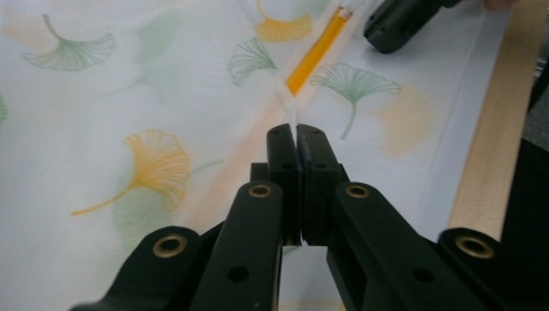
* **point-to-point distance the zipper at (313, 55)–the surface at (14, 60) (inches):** 8.8
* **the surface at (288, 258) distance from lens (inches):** 5.2
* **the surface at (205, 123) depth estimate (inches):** 6.6
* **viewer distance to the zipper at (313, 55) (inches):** 7.6
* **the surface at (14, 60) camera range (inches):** 8.3
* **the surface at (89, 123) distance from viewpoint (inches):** 6.9
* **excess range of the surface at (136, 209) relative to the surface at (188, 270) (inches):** 3.4
